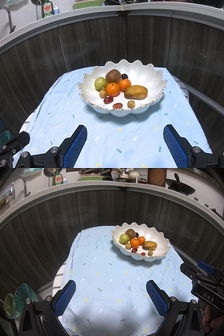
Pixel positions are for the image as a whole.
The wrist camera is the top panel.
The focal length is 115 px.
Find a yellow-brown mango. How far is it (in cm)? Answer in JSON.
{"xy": [136, 92], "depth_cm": 35.4}
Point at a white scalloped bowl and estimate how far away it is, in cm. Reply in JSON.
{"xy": [142, 76], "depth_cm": 44.1}
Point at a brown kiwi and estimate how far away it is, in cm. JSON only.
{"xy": [113, 76], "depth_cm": 41.5}
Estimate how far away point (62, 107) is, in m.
0.36
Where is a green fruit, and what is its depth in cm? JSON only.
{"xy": [100, 83], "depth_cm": 38.9}
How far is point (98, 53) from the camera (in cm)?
70.8
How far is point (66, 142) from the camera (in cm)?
7.8
